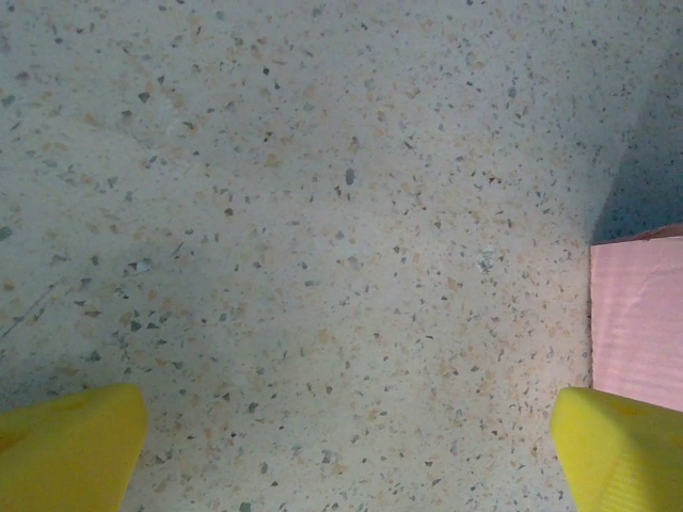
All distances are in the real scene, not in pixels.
Next, the distance between the point at 266,261 and the point at 16,102.
7.4cm
Say the depth of the point at 266,261.
12.5cm
At what distance from the camera does the point at 498,319 appear?
16.1cm
Is the point at 74,260 more remote from the camera than the point at 660,347?
nope
